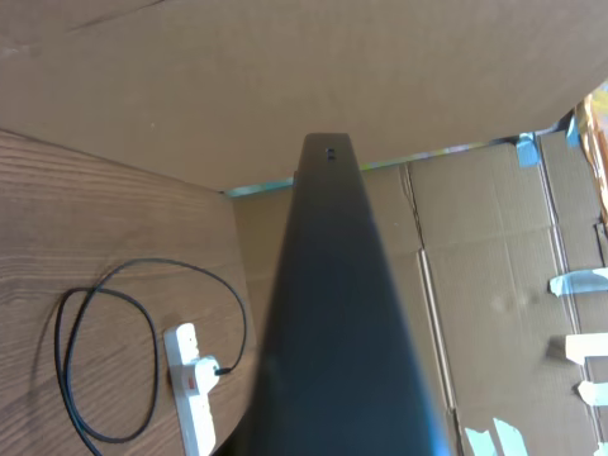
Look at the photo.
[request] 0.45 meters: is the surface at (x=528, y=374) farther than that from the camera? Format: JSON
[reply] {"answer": true}
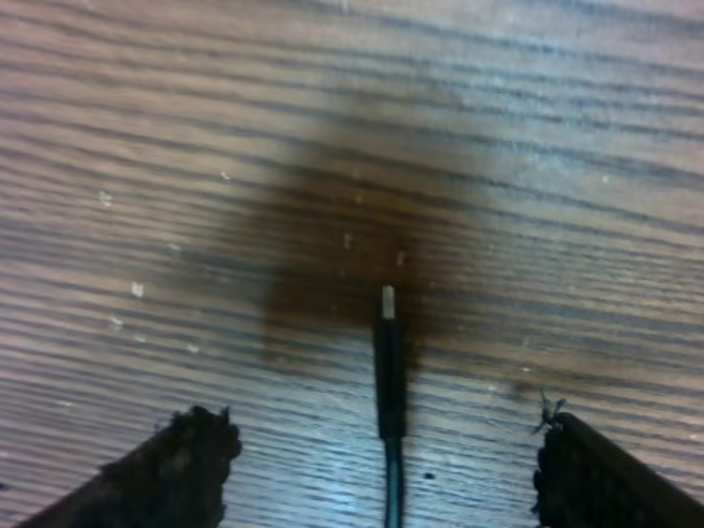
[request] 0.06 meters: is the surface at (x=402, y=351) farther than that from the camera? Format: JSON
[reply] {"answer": true}
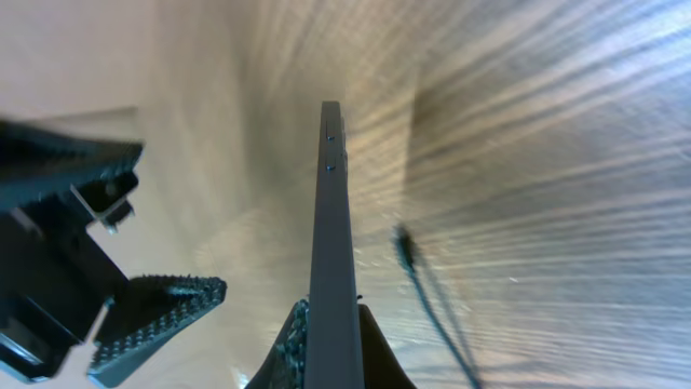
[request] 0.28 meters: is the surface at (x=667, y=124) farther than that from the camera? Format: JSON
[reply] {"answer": false}
